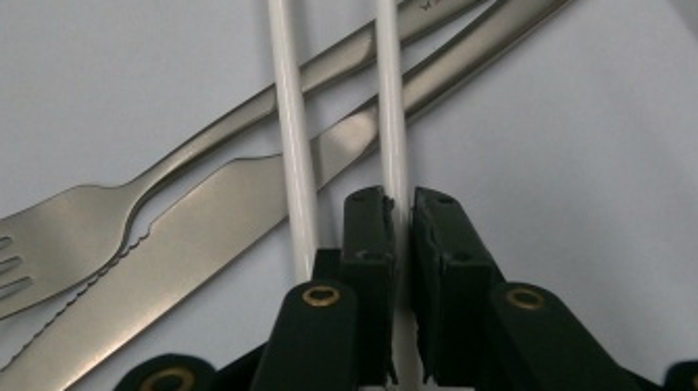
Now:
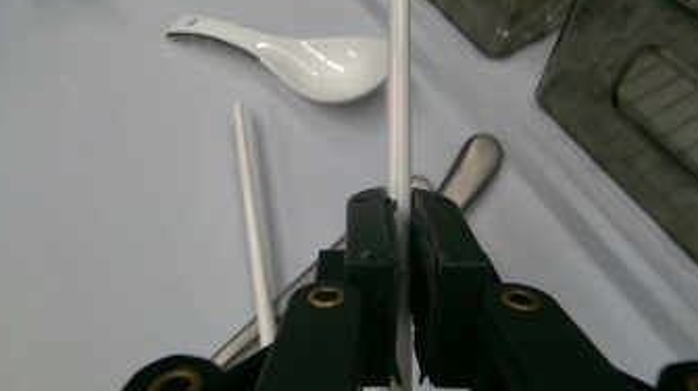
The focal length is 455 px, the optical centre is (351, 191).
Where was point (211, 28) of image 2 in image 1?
out of view
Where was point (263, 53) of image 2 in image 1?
out of view
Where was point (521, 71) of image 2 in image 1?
out of view
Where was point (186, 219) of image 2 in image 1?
out of view
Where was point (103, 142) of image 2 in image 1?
out of view
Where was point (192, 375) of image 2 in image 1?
on the gripper
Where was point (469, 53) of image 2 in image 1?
out of view
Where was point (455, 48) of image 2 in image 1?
out of view
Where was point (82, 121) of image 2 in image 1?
out of view
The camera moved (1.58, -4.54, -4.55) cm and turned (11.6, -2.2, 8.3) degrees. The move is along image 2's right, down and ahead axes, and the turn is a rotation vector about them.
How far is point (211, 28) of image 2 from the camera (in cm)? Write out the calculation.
Same point in image 1: out of view, so can't triangulate
Estimated depth ≈ 23.6 cm
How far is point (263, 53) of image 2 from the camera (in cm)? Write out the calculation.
Same point in image 1: out of view, so can't triangulate
Estimated depth ≈ 22.5 cm
